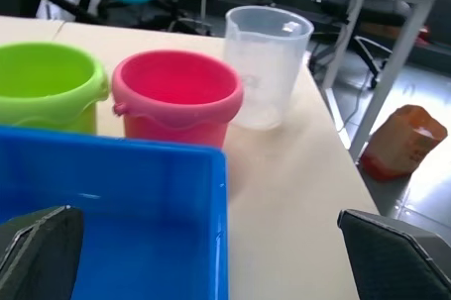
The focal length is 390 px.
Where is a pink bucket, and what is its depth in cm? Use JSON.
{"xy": [174, 95], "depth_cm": 38.4}
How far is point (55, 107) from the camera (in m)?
0.284
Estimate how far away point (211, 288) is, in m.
0.193
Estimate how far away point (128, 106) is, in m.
0.300
